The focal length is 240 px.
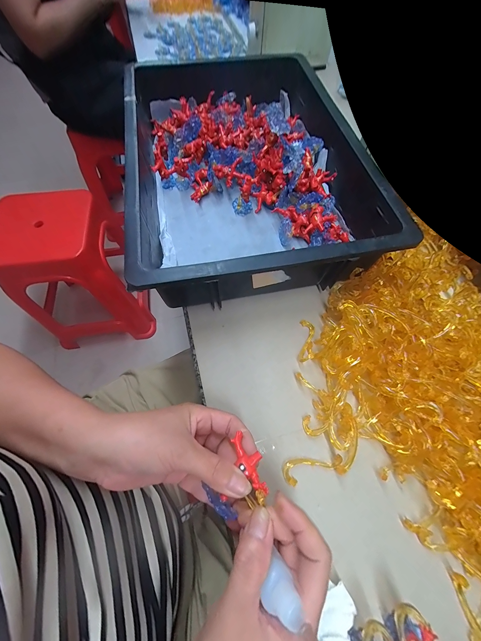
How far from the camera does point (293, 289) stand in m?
0.336

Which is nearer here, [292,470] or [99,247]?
[292,470]

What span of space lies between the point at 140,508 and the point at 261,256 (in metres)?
0.291

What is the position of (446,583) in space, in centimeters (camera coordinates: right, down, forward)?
(18.3, 23.4, 21.6)

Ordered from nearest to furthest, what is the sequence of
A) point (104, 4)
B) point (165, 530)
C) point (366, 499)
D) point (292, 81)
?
point (366, 499) < point (165, 530) < point (292, 81) < point (104, 4)

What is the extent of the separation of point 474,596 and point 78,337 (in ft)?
4.046

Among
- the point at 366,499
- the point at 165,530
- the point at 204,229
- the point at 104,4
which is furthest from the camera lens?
the point at 104,4

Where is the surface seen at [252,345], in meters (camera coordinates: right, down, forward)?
(0.016, 0.031, 0.307)

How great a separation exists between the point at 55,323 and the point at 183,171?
92.9 cm

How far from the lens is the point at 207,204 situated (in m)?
0.391

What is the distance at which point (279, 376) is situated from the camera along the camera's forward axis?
0.289 meters

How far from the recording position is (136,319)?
40.61 inches

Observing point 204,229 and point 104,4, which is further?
point 104,4

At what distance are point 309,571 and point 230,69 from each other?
2.253 ft

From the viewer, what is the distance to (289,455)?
0.825 feet

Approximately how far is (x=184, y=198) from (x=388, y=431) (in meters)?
0.431

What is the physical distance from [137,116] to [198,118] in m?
0.110

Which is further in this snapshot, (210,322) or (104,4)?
(104,4)

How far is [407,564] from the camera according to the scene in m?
0.222

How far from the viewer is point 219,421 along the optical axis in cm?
22.6

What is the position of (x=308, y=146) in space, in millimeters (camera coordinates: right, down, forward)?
(103, -263, 368)

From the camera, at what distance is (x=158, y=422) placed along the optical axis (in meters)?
0.194

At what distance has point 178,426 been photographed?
201 mm
